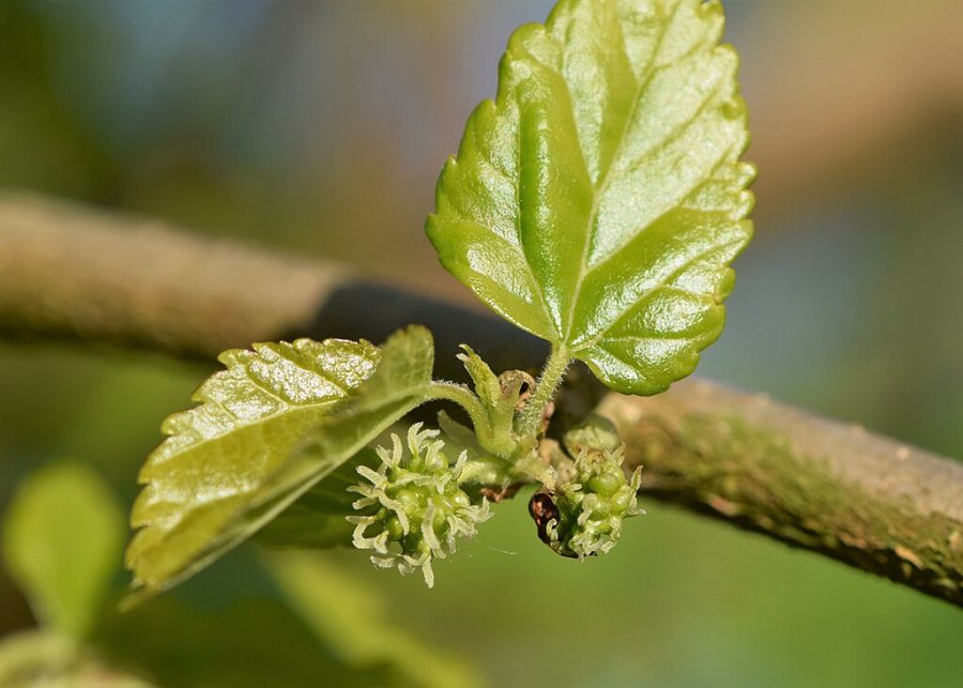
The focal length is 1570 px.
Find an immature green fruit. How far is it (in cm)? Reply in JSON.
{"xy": [414, 506], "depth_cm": 10.2}
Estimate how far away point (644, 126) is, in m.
0.11
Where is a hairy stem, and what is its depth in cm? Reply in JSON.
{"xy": [544, 391], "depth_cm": 10.8}
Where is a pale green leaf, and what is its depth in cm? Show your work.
Location: (266, 444)
Endpoints: (127, 549), (423, 329)
Size in pixels = √((423 − 127)² + (549 − 329)²) = 369 px
True size ≈ 2.4 cm
Depth = focal length × true size ÷ size in pixels = 1570 × 2.4 ÷ 369 = 10.2 cm
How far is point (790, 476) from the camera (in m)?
0.14
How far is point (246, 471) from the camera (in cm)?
10.0
